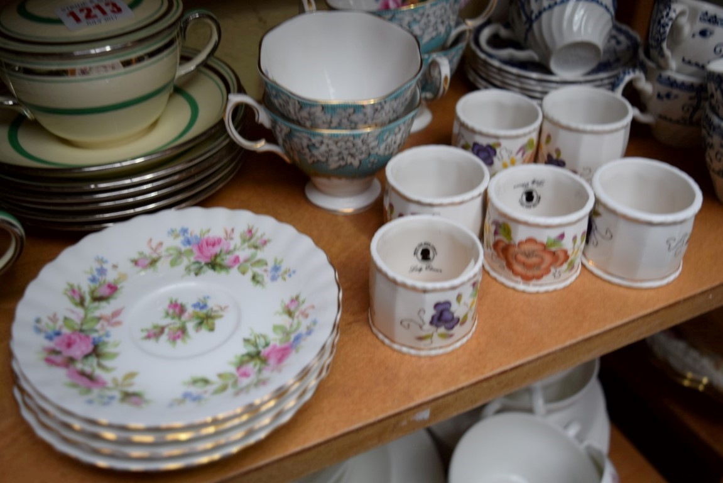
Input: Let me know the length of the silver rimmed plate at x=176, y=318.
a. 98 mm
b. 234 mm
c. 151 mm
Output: c.
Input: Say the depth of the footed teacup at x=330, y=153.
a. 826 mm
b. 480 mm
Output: b.
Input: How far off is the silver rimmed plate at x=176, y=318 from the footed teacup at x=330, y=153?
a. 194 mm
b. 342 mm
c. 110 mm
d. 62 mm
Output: c.
